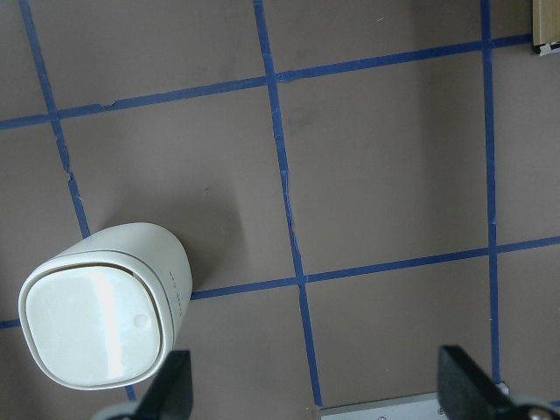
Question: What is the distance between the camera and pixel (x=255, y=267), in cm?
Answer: It's roughly 49.3 cm from the lens.

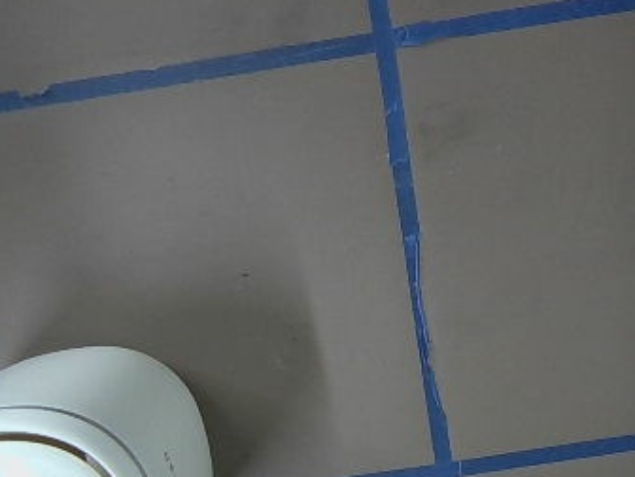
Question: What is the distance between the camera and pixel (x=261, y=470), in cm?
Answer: It's roughly 49.7 cm from the lens.

